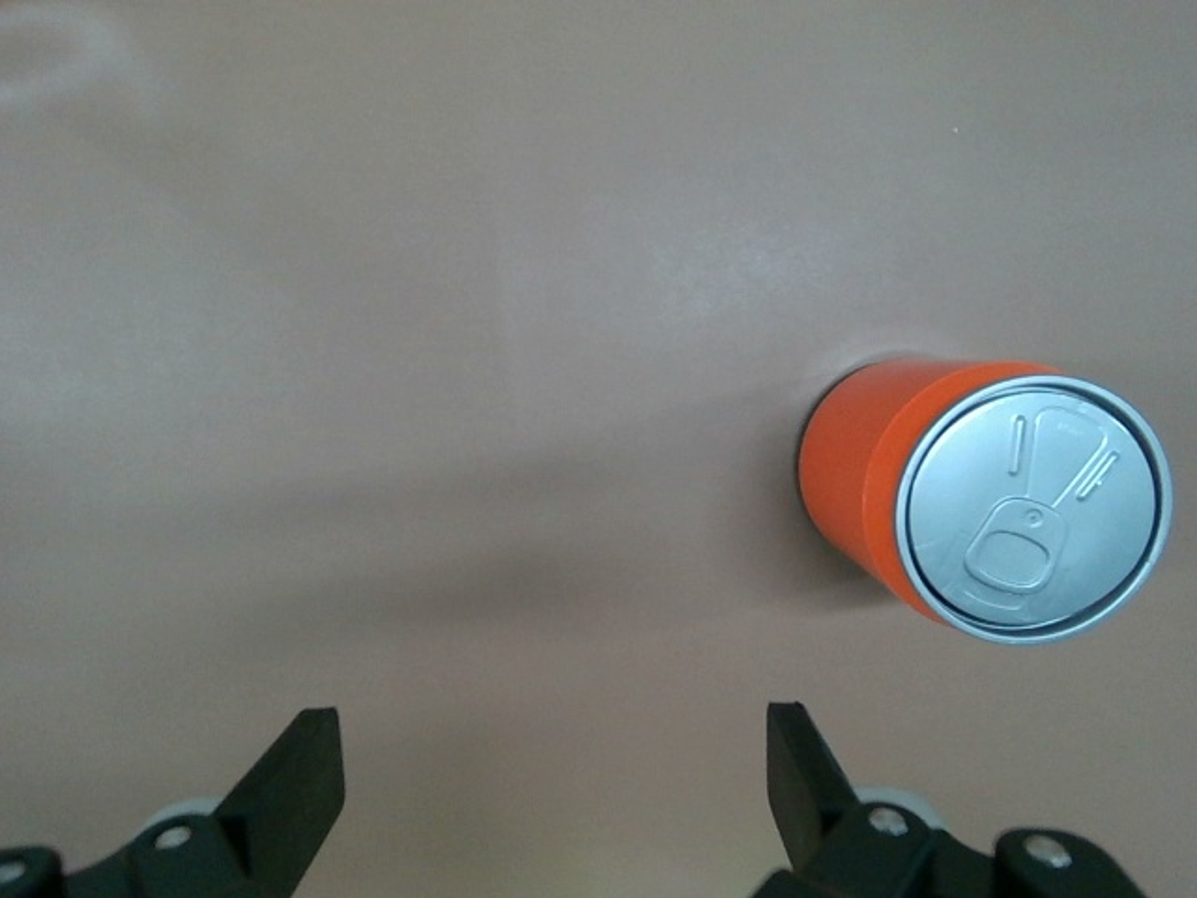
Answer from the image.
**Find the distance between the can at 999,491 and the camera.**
43.3 cm

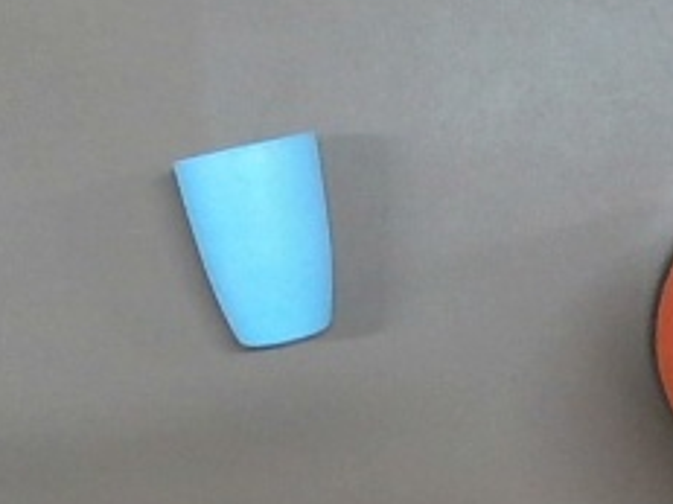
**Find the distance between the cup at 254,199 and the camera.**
59.8 cm

